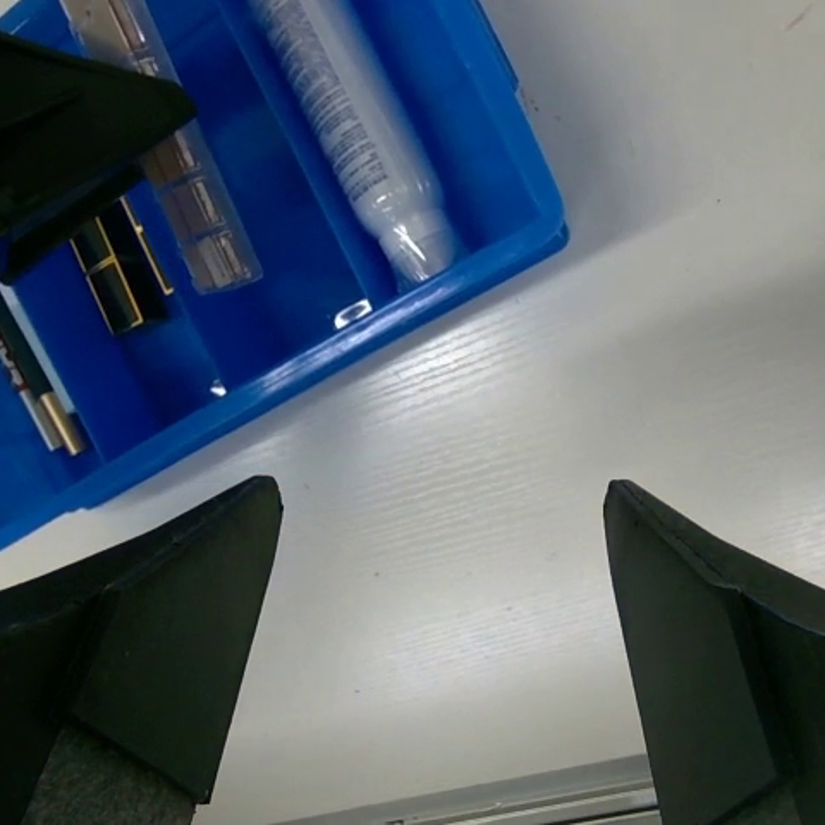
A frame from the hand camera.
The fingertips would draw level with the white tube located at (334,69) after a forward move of 0.220 metres.
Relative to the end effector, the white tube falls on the left.
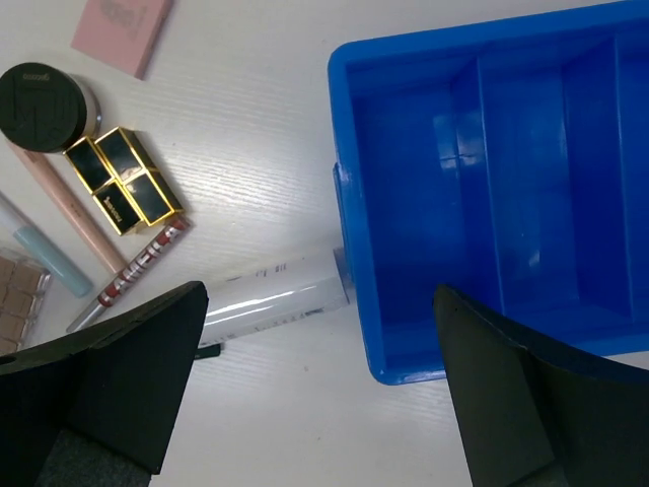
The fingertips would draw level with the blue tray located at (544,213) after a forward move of 0.133 metres.
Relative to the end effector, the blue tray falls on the right.
